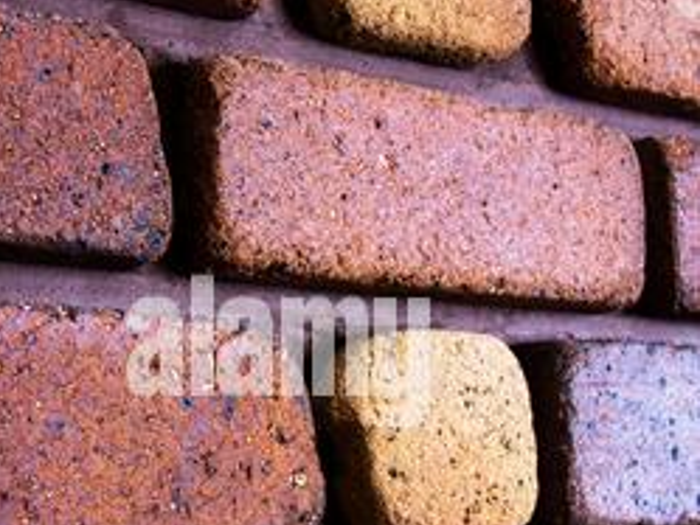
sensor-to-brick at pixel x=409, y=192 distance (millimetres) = 1088
